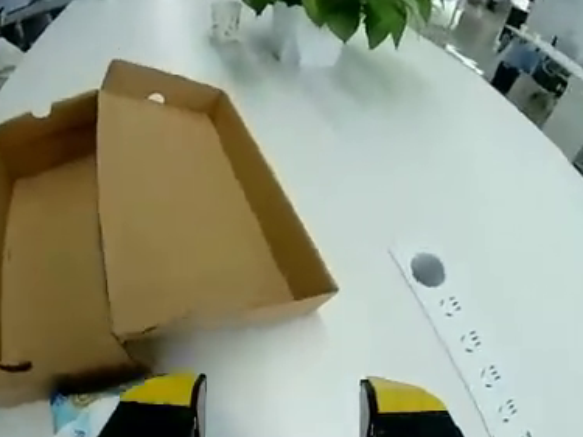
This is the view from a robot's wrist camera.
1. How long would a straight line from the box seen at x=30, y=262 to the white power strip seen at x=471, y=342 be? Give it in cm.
45.2 cm
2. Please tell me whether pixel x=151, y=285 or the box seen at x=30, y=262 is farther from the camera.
the box seen at x=30, y=262
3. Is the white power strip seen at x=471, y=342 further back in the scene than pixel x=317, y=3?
no
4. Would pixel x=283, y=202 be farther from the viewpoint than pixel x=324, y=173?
no
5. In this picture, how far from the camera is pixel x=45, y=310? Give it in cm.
23.0 cm
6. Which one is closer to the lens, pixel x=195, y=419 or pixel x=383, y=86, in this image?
pixel x=195, y=419
